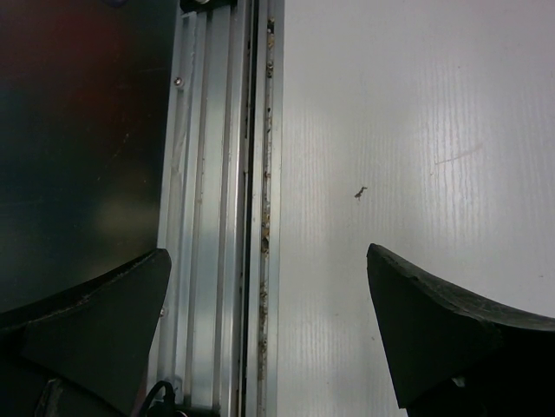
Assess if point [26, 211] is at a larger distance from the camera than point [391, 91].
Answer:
yes
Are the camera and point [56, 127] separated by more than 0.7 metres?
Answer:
no
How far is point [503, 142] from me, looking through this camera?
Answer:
0.252 metres, roughly.
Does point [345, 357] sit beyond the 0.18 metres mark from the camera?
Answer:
yes
